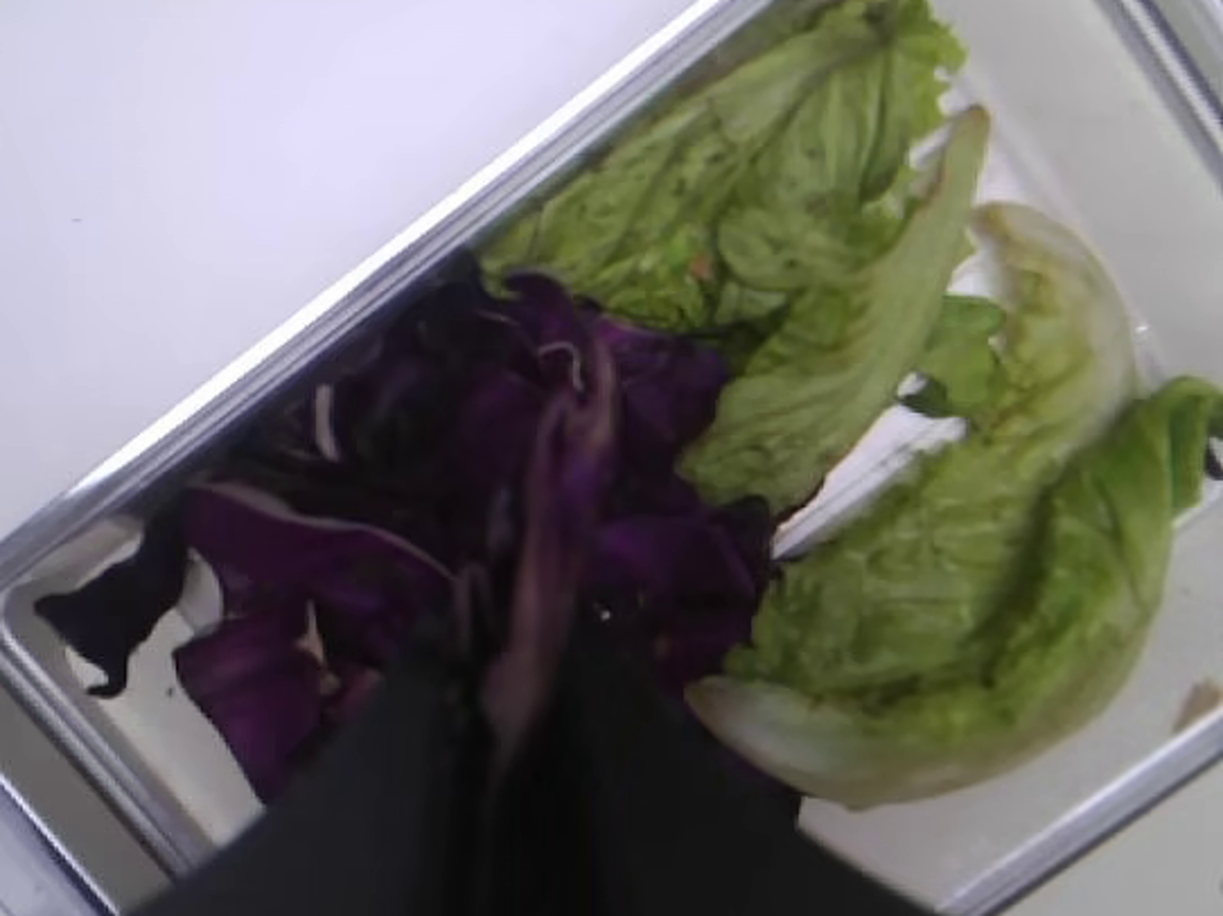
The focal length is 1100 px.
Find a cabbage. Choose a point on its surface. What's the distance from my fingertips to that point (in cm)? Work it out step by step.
Where the fingertips would meet: at (513, 673), depth: about 12.1 cm
Cabbage: at (975, 617), depth: about 19.6 cm
Ahead = object depth - fingertip depth = 19.6 - 12.1 = 7.5 cm
Right of the fingertips: about 8.2 cm
Down from the fingertips: about 0.7 cm
Distance = sqrt(ahead^2 + right^2 + down^2) = sqrt(7.5^2 + 8.2^2 + 0.7^2) = 11.1 cm
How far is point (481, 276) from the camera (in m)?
0.19
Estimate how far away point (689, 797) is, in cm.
7.7
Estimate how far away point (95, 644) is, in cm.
18.0
